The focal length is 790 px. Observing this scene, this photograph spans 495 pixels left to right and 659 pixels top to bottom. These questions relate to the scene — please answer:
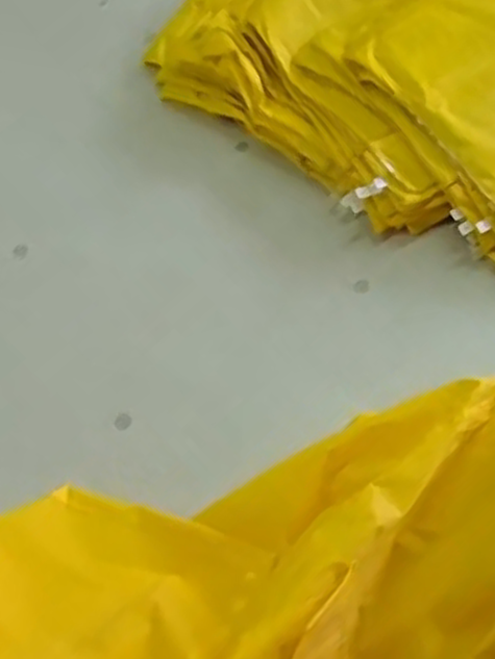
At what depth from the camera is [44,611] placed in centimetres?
54.7

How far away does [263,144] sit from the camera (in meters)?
0.85

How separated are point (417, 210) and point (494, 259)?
87 millimetres

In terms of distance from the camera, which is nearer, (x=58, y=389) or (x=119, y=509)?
(x=119, y=509)

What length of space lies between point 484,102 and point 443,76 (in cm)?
5.0

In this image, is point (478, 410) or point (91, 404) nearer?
point (478, 410)

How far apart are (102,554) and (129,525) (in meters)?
0.03

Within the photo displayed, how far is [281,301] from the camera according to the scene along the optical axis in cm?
74.1

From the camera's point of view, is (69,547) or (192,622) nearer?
(192,622)

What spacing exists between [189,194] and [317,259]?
15.3 cm

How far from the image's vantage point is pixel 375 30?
0.84m

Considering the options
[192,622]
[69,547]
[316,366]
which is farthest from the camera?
[316,366]

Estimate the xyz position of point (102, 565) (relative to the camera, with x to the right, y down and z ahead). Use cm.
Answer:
(-10.0, 16.7, 58.4)

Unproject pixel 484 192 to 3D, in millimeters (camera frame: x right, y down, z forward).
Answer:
(222, -129, 721)

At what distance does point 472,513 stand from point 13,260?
0.51m

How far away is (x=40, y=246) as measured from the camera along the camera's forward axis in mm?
810

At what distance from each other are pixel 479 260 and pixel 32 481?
1.459 ft

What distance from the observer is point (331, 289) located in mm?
748

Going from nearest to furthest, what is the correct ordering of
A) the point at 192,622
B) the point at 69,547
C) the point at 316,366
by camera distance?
the point at 192,622 → the point at 69,547 → the point at 316,366

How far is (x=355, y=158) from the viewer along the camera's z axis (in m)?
0.76

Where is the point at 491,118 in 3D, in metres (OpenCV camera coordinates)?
(0.237, -0.206, 0.745)

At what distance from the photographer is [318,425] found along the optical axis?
665 millimetres

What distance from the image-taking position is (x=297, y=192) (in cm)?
81.6
